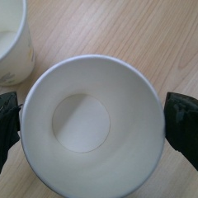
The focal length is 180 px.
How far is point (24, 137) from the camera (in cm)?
8.4
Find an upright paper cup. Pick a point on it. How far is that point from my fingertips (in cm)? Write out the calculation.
Where the fingertips would meet: at (88, 102), depth ≈ 11.2 cm
Upright paper cup: at (92, 127), depth ≈ 15.0 cm
Forward = object depth - fingertip depth = 15.0 - 11.2 = 3.8 cm
Right of the fingertips ≈ 0.6 cm
Down from the fingertips ≈ 2.2 cm
Straight-line distance = √(forward² + right² + down²) = √(3.8² + 0.6² + 2.2²) = 4.4 cm
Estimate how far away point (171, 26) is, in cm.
18.0
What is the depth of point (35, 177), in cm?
16.0
